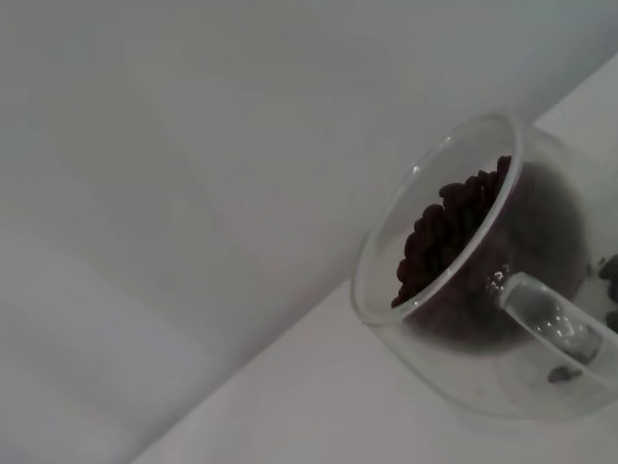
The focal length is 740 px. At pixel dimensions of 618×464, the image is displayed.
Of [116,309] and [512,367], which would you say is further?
[116,309]

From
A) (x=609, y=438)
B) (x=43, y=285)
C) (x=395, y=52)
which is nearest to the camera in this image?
(x=609, y=438)

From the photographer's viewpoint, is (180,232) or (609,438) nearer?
(609,438)

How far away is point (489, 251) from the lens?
212 mm

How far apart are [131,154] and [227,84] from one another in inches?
3.37

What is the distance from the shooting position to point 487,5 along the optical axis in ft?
1.24

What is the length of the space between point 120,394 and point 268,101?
0.33 m

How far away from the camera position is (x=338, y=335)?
1.496 ft

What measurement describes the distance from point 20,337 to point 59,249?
0.12m

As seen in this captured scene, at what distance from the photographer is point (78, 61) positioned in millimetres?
432

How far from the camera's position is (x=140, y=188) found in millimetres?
491

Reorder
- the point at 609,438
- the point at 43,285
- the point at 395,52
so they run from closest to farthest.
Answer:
the point at 609,438 → the point at 395,52 → the point at 43,285

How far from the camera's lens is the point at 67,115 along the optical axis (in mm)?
459

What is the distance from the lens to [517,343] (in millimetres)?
231

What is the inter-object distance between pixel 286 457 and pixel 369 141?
189 mm

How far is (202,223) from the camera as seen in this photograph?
19.88 inches

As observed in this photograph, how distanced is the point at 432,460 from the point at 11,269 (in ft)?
1.24

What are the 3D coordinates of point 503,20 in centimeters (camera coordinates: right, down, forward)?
(10.0, -10.8, 38.3)

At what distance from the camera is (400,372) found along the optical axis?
363mm

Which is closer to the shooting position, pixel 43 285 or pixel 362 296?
pixel 362 296

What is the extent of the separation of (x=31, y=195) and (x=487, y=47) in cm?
30.9

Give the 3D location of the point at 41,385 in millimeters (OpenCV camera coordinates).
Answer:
(-229, 132, 651)

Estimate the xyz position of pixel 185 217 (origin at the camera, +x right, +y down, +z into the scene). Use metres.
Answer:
(-0.082, -0.009, 0.503)
